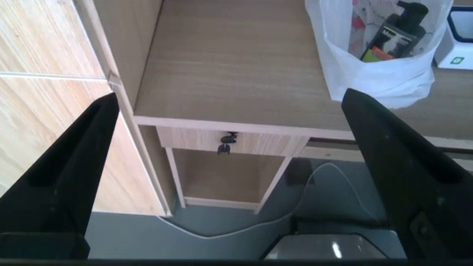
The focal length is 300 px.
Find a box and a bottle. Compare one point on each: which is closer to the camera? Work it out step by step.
Box: pixel (459, 54), depth ≈ 51.1 cm
Bottle: pixel (400, 33), depth ≈ 46.4 cm
Depths: 46.4 < 51.1
Closer: bottle
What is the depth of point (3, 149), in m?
0.61
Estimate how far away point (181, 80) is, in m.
0.53
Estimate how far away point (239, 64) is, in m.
0.55
